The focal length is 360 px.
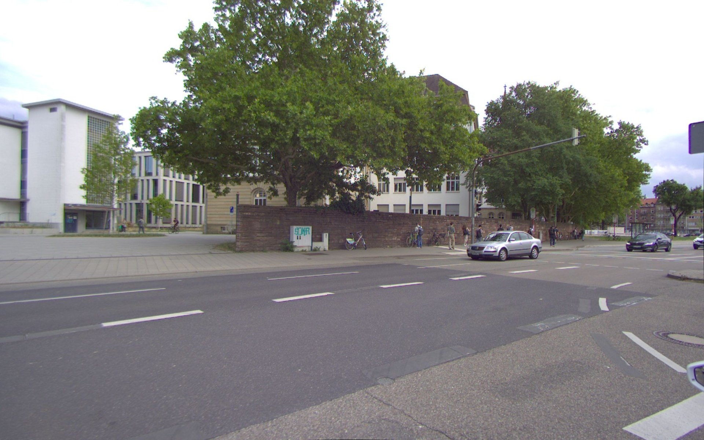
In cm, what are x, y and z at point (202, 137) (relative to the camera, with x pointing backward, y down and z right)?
(-2010, -454, -847)

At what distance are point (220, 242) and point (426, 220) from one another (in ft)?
48.3

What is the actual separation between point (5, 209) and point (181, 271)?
4136cm

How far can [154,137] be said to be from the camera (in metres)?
19.8

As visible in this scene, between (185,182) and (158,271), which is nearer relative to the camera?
(158,271)

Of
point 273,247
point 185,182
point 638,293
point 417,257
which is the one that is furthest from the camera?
point 185,182

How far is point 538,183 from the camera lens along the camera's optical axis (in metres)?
33.6

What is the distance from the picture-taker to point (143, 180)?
201ft

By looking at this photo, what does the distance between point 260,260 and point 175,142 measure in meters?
9.57

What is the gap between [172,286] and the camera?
837 centimetres

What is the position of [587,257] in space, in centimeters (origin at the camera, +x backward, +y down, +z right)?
(-1618, 152, 1043)

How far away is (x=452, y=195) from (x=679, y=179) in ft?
180

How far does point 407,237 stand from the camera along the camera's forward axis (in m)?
25.4

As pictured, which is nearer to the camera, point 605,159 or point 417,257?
point 417,257

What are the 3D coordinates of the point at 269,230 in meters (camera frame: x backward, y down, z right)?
(-19.00, 0.42, -4.47)

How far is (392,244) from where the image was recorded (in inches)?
924

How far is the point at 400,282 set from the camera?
8.77 meters

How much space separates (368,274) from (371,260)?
438 centimetres

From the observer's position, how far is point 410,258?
15.9 metres

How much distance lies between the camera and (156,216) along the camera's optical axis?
197 feet

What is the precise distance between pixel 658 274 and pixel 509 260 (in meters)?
4.78

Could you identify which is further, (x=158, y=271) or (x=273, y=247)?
(x=273, y=247)

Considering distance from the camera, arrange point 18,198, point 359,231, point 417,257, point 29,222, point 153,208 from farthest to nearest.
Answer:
point 153,208 → point 18,198 → point 29,222 → point 359,231 → point 417,257
